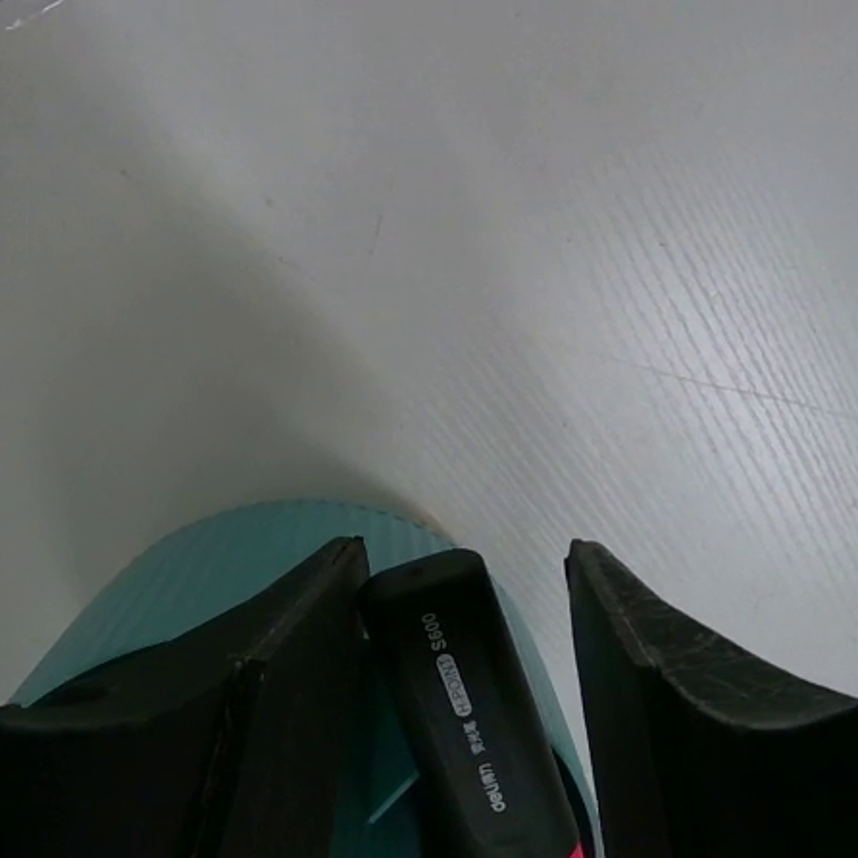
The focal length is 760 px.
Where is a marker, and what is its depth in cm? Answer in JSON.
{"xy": [433, 616], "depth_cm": 12.7}
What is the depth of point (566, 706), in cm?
27.3
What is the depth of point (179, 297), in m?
0.213
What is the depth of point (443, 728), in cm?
13.4
